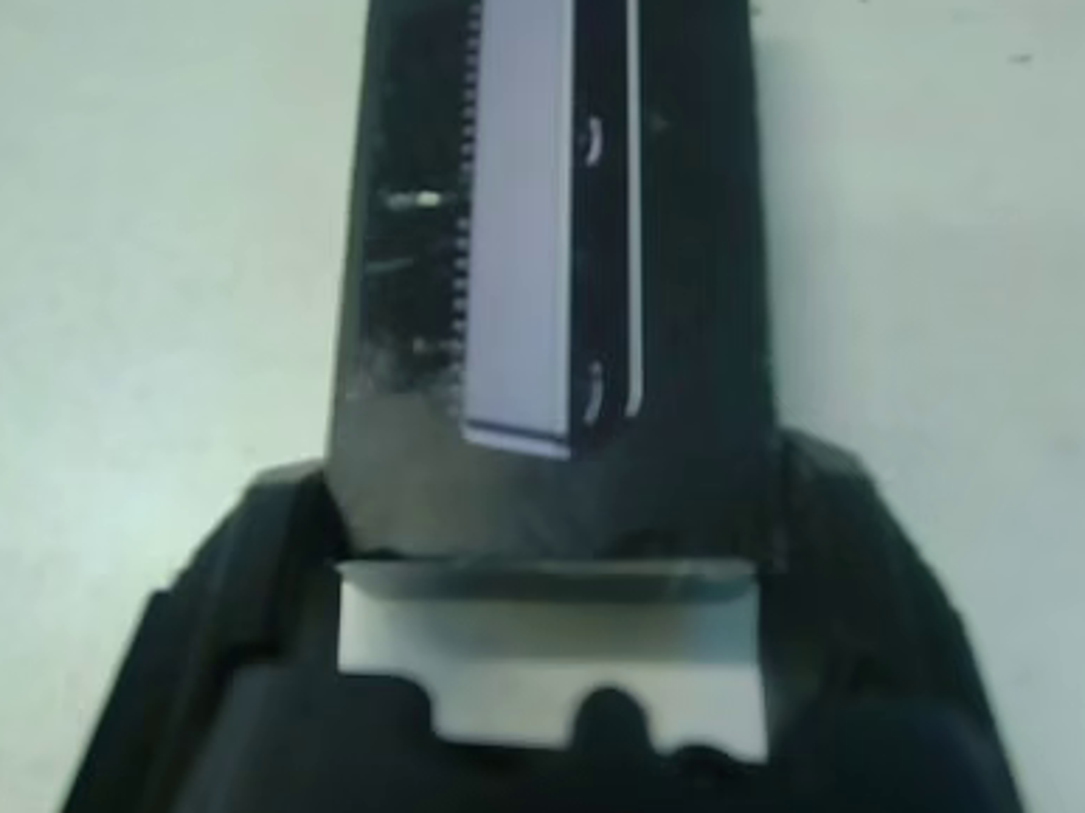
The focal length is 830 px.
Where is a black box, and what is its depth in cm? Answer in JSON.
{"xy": [557, 389], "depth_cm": 10.4}
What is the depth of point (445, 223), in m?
0.112
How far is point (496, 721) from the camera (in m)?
0.125
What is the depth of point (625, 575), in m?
0.102
